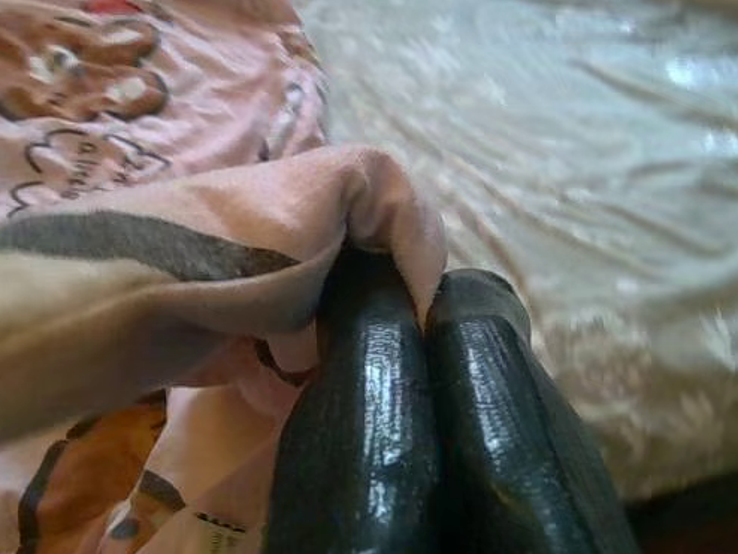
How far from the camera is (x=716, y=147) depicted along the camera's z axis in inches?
30.73

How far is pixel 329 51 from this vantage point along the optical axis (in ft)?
2.57

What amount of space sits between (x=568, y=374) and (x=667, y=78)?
0.63 m

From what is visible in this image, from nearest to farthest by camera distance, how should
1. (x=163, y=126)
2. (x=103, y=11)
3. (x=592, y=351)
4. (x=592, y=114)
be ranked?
1. (x=592, y=351)
2. (x=163, y=126)
3. (x=103, y=11)
4. (x=592, y=114)

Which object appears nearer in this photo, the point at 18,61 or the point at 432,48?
the point at 18,61

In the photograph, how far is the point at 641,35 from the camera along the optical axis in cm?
99.9

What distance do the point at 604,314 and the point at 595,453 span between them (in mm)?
518

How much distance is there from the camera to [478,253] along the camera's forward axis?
1.885 ft

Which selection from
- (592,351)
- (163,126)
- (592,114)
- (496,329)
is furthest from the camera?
(592,114)

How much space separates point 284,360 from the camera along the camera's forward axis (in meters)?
0.08

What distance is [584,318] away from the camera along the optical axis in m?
0.54

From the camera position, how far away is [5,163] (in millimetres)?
512

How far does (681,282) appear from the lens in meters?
0.59

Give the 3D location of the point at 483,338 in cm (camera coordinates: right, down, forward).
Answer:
(1.3, 0.7, 6.8)

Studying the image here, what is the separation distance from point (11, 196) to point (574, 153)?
59.6 centimetres

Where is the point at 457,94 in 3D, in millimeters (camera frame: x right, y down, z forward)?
(114, -235, 773)

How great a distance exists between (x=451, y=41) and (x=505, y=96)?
0.470 ft

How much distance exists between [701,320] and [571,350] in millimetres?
153

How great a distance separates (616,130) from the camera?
2.555ft

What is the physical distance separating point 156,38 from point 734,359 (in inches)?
27.10

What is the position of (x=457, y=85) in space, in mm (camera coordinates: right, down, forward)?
(116, -252, 788)

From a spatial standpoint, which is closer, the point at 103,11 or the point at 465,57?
the point at 103,11

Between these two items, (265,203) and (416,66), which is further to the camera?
(416,66)
